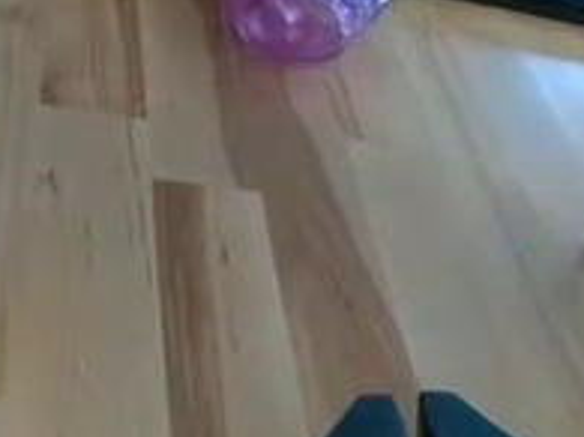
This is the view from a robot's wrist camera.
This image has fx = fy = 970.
Does the camera see the surface at (x=106, y=393) from a shorter distance than the surface at (x=528, y=37)? Reply YES or NO. YES
Does the camera see the surface at (x=229, y=1) from a shorter distance than the surface at (x=396, y=369)? Reply YES or NO. NO
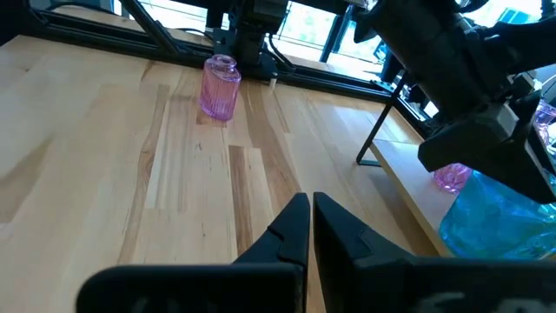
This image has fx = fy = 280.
Does the camera see the surface at (x=198, y=191) from a shorter distance than the surface at (x=309, y=59)? Reply YES or NO. YES
Does the camera see the surface at (x=109, y=110) from a shorter distance than the surface at (x=208, y=189)? Reply YES or NO. NO
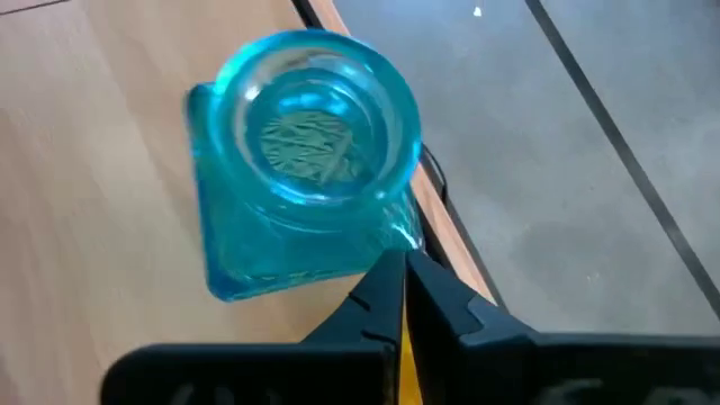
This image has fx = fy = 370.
Does the camera see the surface at (x=621, y=66) from a shorter distance than the surface at (x=41, y=109)? Reply YES or NO. NO
Does the camera see the surface at (x=326, y=24) from a shorter distance than the surface at (x=186, y=150)? Reply YES or NO. NO
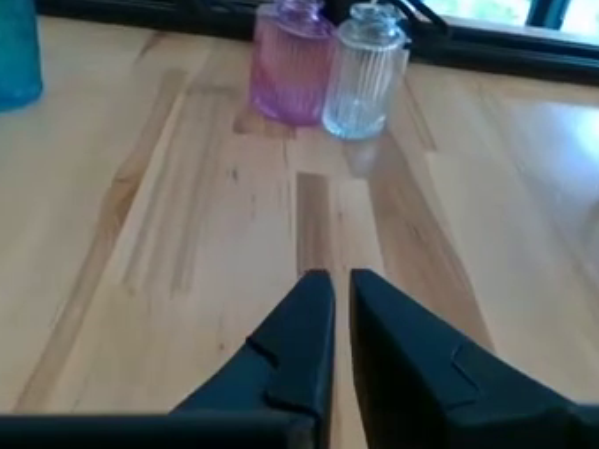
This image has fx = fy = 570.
Does the camera see the surface at (x=69, y=393) from a shorter distance than the surface at (x=168, y=34)? Reply YES or NO. YES
Does the camera see the surface at (x=341, y=142) from a shorter distance than the surface at (x=59, y=391)? Reply YES or NO. NO
